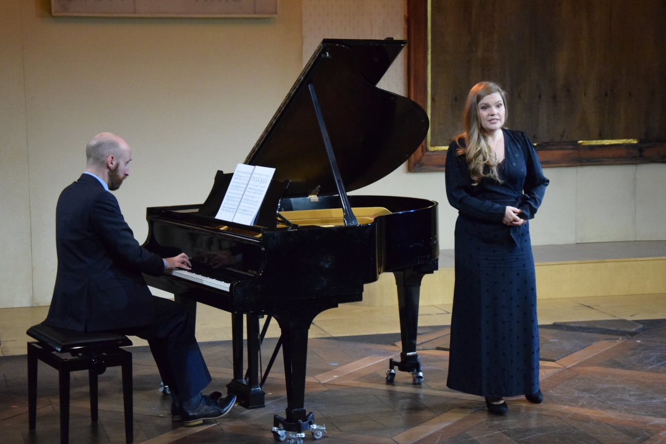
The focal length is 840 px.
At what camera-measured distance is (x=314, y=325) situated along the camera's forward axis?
5408 millimetres

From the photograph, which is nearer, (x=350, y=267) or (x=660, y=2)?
(x=350, y=267)

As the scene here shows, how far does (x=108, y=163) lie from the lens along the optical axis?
11.1 ft

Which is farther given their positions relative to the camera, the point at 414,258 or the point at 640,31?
the point at 640,31

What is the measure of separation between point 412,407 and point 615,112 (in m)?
4.20

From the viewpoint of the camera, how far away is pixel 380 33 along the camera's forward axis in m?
6.34

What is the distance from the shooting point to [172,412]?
3.66 metres

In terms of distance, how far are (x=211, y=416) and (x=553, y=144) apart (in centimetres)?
430

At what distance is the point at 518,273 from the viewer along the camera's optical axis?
11.9 feet

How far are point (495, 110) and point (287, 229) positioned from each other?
1017mm

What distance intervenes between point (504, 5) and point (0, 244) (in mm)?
4220

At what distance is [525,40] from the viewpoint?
22.2 feet

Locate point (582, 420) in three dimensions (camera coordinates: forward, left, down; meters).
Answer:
(3.64, -1.08, 0.86)

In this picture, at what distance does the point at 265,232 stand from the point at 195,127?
3.04 metres

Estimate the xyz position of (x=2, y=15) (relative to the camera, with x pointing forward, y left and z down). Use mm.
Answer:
(5684, 2234, -1399)

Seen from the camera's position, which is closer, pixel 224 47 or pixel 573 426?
pixel 573 426

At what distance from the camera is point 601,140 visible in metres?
7.02

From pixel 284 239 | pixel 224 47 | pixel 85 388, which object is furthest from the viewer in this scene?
pixel 224 47

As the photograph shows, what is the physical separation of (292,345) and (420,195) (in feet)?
11.5

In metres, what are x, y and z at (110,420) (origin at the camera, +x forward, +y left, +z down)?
(3.66, 0.97, 0.86)

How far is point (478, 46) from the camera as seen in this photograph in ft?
21.9

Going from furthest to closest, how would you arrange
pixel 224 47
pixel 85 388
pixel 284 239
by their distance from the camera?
pixel 224 47, pixel 85 388, pixel 284 239

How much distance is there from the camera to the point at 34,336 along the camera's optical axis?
341cm
